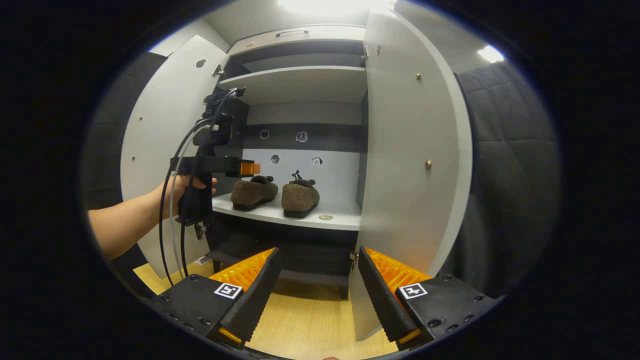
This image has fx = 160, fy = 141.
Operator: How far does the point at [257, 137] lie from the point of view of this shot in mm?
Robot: 618
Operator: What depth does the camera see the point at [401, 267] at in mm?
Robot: 91
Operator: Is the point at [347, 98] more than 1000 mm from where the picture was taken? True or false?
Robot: False
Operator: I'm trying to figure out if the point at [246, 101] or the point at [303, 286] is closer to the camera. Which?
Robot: point at [303, 286]
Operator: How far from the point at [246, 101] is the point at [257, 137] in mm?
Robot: 197
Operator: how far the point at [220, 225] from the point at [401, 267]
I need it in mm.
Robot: 560
